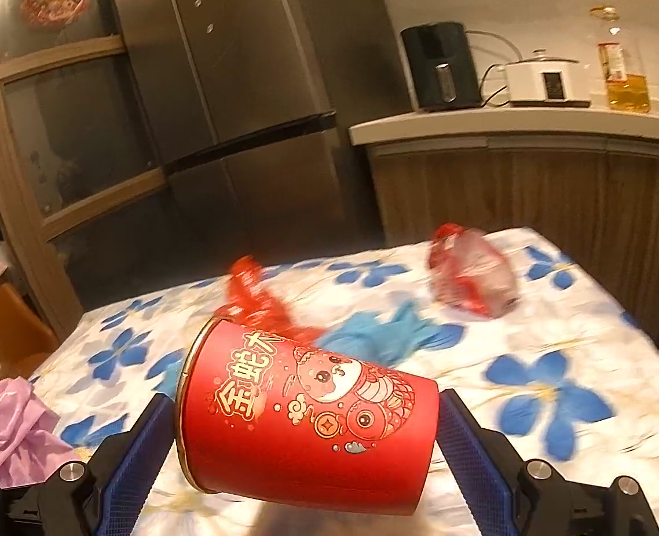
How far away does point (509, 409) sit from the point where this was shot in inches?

7.6 inches

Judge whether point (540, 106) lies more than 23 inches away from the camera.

yep

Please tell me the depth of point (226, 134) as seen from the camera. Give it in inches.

37.2 inches

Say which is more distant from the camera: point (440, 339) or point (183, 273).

point (183, 273)

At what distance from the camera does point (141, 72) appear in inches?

39.4 inches

